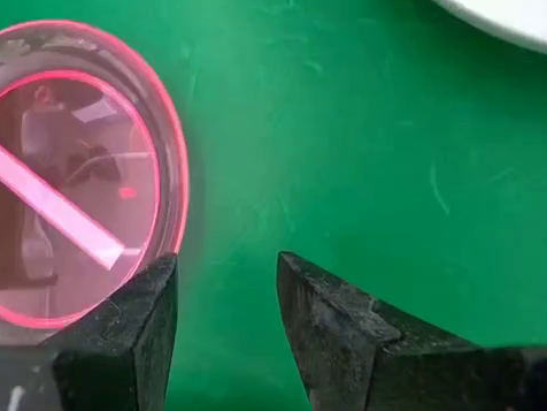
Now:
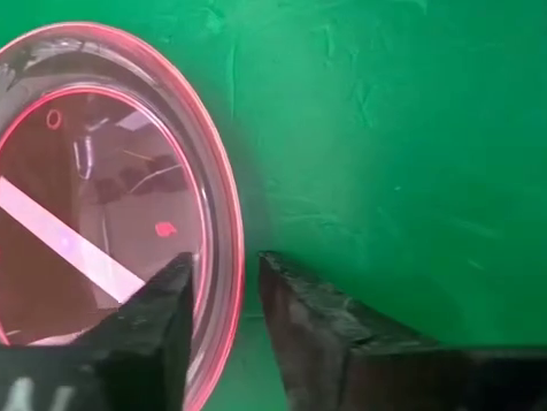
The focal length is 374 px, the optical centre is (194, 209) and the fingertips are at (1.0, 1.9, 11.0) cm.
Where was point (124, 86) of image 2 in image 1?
[112, 83]
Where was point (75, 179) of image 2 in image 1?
[53, 146]
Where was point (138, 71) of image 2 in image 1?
[127, 73]
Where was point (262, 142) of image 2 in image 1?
[208, 144]
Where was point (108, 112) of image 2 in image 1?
[92, 99]
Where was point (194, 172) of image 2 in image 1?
[158, 158]
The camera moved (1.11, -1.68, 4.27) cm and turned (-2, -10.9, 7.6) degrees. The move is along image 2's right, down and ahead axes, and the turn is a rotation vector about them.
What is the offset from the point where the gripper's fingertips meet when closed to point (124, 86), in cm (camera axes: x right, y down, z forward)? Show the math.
In image 1: (112, 83)
Lens distortion: small
Without the rotation = (112, 83) rotated by (2, 10.9, -7.6) degrees = (167, 79)
Shift in x = 167 − 124 = 43 px
Pixels from centre = 167 − 194 = -27 px
Depth = (focal length × move right − pixels from centre × move ahead) / shift = (374 × 1.11 − (-27) × 4.27) / 43 = (415.14 − (-115.29)) / 43 = 530.43 / 43 = 12.3 cm
Right of the camera = (x − centre x) × depth / focal length = (124 − 194) × 12.3 / 374 = -2.3 cm
Down from the camera = (y − centre y) × depth / focal length = (86 − 209) × 12.3 / 374 = -4.0 cm
Offset = (right, down, depth) − fingertips = (-2.3, -4.0, 12.3) − (1.0, 1.9, 11.0) = (-3.3, -5.9, 1.3) cm
Between the fingers? no
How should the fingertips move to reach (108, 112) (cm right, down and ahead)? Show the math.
In image 1: (92, 99)
Lens distortion: small
Without the rotation = (92, 99) rotated by (2, 10.9, -7.6) degrees = (151, 98)
Shift in x = 151 − 108 = 43 px
Pixels from centre = 151 − 194 = -43 px
Depth = (focal length × move right − pixels from centre × move ahead) / shift = (374 × 1.11 − (-43) × 4.27) / 43 = (415.14 − (-183.61)) / 43 = 598.75 / 43 = 13.9 cm
Right of the camera = (x − centre x) × depth / focal length = (108 − 194) × 13.9 / 374 = -3.2 cm
Down from the camera = (y − centre y) × depth / focal length = (112 − 209) × 13.9 / 374 = -3.6 cm
Offset = (right, down, depth) − fingertips = (-3.2, -3.6, 13.9) − (1.0, 1.9, 11.0) = (-4.2, -5.5, 2.9) cm
Between the fingers? no
